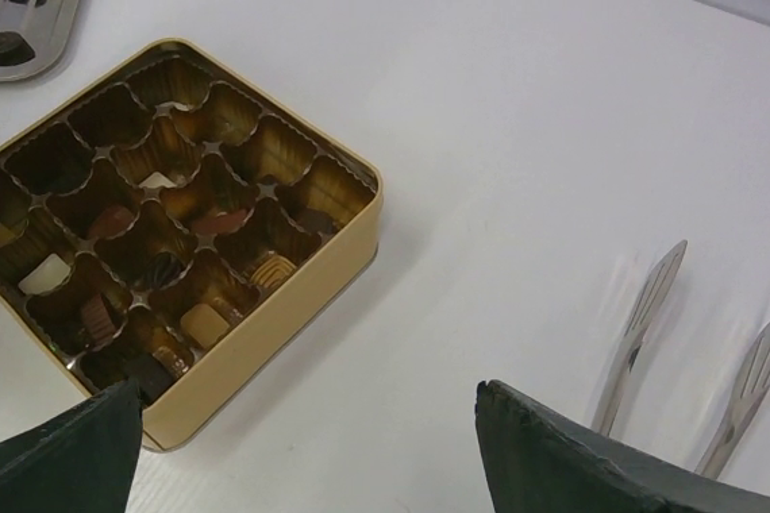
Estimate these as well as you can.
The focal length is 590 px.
If you covered the half of the photo that doesn't show the gold tin @ (170,145), which half would stay visible, right or left?
[a] left [b] right

a

Is the gold tin @ (170,145) closer to the image's left edge than to its right edge?
[a] no [b] yes

b

